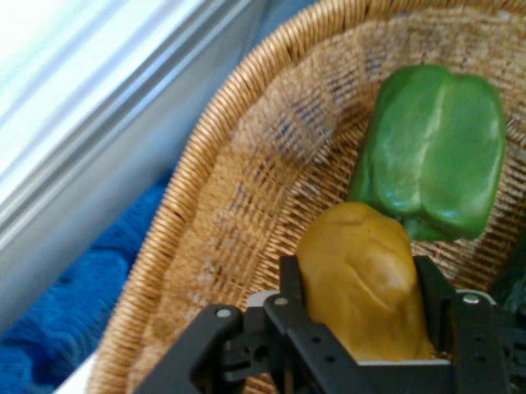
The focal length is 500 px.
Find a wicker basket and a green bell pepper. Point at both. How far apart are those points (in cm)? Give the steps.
Wicker basket: pixel (205, 204), depth ≈ 25.5 cm
Green bell pepper: pixel (432, 152), depth ≈ 22.4 cm
Offset in the image plane ≈ 10.8 cm
Depth offset = 25.5 - 22.4 = 3.1 cm
Distance = sqrt(offset in the image plane^2 + depth offset^2) = sqrt(10.8^2 + 3.1^2) = 11.2 cm
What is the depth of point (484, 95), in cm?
22.7
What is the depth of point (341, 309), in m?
0.15
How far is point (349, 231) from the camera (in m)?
0.17
